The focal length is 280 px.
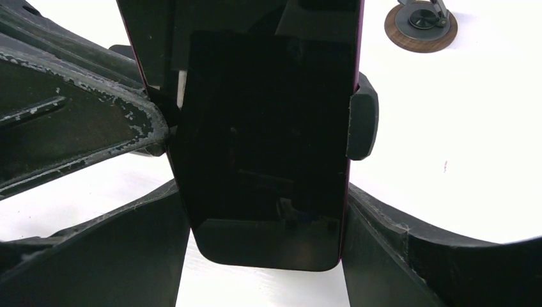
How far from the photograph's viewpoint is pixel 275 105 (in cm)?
9.5

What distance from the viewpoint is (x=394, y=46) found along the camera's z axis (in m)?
0.374

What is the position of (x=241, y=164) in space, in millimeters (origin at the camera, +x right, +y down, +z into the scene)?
(-10, 5, 107)

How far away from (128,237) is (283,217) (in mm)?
61

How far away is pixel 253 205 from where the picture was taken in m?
0.116

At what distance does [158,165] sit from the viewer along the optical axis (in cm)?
33.7

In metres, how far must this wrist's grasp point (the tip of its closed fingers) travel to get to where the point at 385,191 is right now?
0.196

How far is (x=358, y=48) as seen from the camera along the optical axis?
0.085 metres

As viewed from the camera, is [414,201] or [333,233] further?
[414,201]

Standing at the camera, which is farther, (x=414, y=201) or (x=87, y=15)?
(x=87, y=15)

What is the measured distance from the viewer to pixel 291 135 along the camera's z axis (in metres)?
0.100

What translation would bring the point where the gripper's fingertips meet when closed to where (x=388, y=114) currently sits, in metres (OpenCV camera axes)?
(0.148, -0.064, 0.183)

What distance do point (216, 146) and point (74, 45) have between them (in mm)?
67

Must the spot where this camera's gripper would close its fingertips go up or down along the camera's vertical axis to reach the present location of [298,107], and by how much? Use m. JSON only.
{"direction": "up", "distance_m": 0.033}

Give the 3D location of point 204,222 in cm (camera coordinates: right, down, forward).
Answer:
(-2.9, 3.1, 12.2)

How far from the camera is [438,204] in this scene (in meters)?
0.284

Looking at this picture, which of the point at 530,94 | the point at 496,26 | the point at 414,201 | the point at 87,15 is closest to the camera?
the point at 414,201

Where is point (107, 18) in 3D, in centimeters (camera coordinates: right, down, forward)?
(-27.2, -22.5, 45.9)

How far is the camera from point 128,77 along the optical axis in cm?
10.3

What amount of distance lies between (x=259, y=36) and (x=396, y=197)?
0.263 m

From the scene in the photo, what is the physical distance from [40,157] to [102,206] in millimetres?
259

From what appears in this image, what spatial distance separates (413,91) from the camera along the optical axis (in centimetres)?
34.2

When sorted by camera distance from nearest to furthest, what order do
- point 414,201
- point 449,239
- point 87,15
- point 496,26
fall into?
point 449,239 < point 414,201 < point 496,26 < point 87,15

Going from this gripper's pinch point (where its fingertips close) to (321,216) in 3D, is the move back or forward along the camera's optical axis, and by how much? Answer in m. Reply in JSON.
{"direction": "back", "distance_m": 0.035}

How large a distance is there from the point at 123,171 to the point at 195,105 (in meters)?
0.290

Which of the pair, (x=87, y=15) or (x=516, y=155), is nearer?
(x=516, y=155)

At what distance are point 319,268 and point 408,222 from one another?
5.4 centimetres
